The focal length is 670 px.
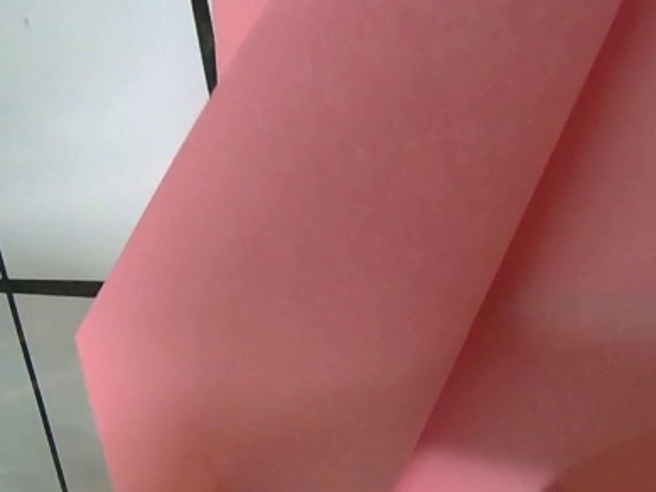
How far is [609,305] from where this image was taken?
0.246 ft

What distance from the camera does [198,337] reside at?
4.36 inches

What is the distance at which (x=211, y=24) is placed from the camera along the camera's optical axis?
0.11 m

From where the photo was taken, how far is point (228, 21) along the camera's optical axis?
105 mm

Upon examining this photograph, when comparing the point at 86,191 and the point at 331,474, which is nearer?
the point at 331,474

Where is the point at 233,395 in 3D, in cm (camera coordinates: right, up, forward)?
(-1.5, -2.4, 10.7)

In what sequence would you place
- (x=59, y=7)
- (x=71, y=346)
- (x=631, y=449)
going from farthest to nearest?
(x=71, y=346)
(x=59, y=7)
(x=631, y=449)

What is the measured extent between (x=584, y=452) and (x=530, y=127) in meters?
0.04

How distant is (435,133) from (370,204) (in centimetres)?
1.3

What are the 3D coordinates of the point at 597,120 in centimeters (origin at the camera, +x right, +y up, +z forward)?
(3.0, 1.4, 7.2)

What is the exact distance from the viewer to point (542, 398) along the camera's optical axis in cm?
8.4

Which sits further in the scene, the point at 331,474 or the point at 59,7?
the point at 59,7

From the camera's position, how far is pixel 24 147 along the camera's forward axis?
15.8 cm

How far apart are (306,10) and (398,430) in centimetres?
6.0

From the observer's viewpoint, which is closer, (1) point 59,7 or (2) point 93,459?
(1) point 59,7

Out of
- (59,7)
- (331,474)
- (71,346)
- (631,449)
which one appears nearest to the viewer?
(631,449)

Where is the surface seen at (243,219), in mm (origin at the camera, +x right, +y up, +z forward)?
(-13, 4, 103)

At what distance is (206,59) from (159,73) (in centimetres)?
1.3

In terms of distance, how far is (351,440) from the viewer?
10.0 cm

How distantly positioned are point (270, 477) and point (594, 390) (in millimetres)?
54

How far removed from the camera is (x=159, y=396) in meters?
0.12

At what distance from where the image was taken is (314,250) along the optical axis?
9.6 cm

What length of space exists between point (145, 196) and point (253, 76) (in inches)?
1.72
